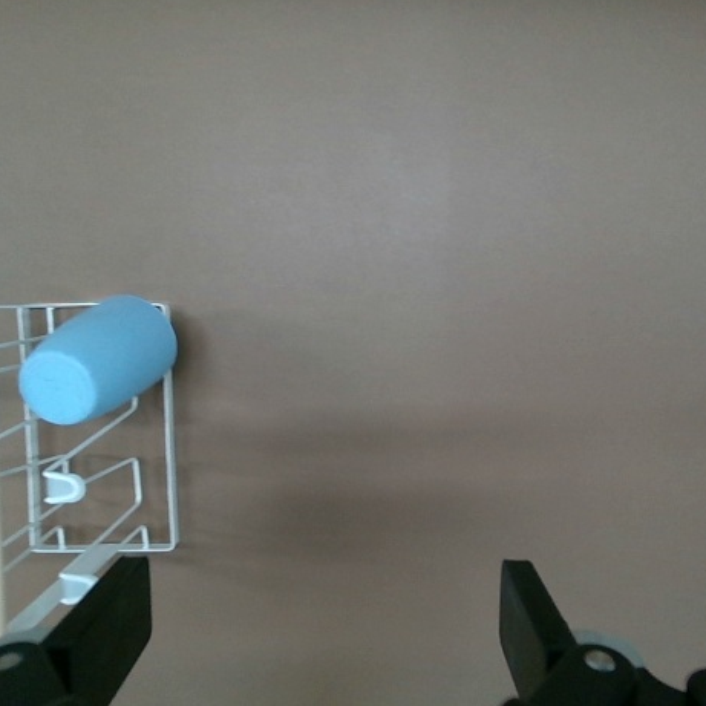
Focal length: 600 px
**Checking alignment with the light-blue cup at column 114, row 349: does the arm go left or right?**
left

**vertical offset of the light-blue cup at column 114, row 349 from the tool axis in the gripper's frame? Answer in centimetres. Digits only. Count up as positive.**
3.7

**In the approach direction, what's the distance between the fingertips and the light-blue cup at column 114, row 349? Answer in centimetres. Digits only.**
25.0

